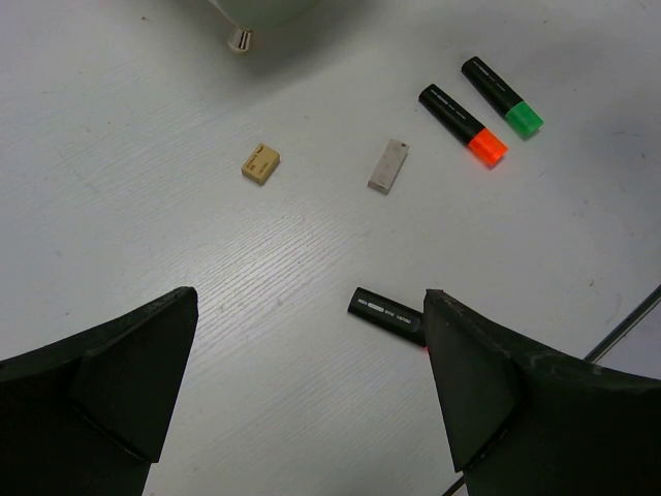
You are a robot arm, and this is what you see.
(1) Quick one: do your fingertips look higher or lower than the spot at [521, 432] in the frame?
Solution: higher
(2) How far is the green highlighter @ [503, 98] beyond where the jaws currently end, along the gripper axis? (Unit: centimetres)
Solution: 31.6 cm
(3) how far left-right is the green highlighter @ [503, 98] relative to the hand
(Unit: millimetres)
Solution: 195 mm right
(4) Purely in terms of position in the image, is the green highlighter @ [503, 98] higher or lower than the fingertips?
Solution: higher
